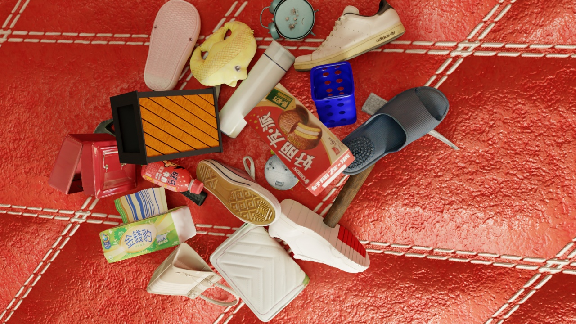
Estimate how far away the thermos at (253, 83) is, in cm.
92.1
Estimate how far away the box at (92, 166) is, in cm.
92.1
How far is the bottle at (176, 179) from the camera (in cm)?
94.4
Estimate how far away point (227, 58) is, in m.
0.887
